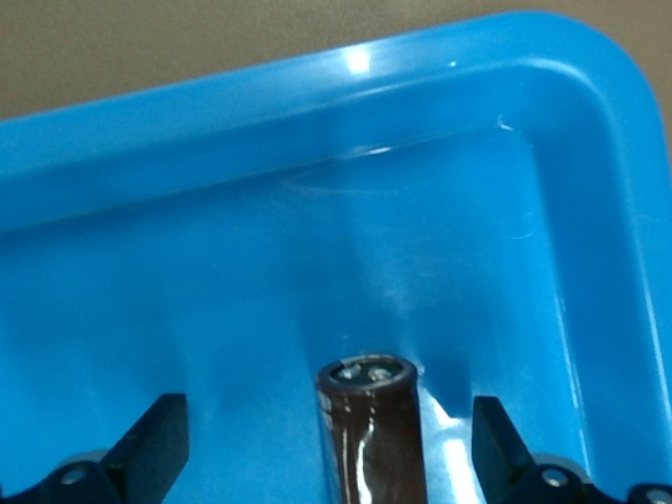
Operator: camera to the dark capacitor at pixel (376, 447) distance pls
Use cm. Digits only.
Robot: 13
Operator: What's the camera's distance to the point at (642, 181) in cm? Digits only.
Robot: 12
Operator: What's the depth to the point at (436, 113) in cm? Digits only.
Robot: 14
